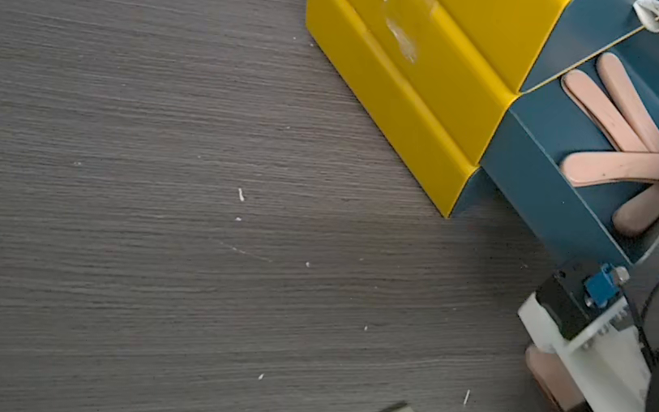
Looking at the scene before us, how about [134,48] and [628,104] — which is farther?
[134,48]

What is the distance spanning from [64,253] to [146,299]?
0.056 meters

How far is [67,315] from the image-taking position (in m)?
0.377

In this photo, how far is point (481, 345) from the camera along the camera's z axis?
379mm

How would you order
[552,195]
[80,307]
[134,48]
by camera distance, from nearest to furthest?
[552,195], [80,307], [134,48]

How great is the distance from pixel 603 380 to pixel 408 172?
231mm

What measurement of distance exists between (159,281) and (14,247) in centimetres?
8.2

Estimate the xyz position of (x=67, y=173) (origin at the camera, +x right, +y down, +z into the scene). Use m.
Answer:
(-0.162, -0.022, 0.419)

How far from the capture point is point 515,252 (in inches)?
16.23

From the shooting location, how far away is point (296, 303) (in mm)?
386

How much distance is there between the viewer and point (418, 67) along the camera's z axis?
35.1 cm

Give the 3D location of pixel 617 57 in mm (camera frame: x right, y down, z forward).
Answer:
(229, -112, 389)

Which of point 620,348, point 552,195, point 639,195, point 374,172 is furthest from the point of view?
point 374,172

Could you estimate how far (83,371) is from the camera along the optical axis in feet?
1.192

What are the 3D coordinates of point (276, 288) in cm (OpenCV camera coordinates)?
(-2.9, 5.1, 39.1)

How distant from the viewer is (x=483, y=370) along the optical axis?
0.371 metres

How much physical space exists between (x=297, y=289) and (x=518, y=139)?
7.04 inches

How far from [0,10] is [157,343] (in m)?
0.272

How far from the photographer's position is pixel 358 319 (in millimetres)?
384

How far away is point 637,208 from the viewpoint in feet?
1.101

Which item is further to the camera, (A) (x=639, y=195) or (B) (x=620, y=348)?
(A) (x=639, y=195)

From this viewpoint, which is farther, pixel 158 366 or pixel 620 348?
pixel 158 366

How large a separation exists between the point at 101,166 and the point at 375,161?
0.186 meters
